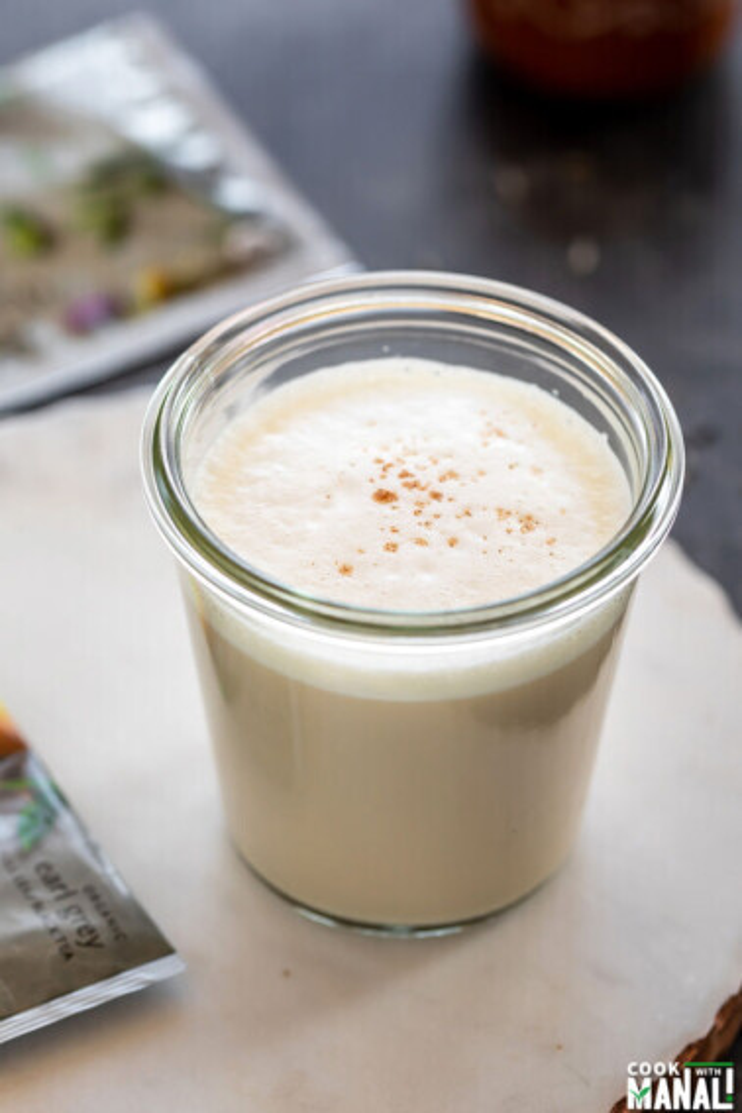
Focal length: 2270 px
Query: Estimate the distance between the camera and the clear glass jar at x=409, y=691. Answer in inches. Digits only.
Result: 14.0
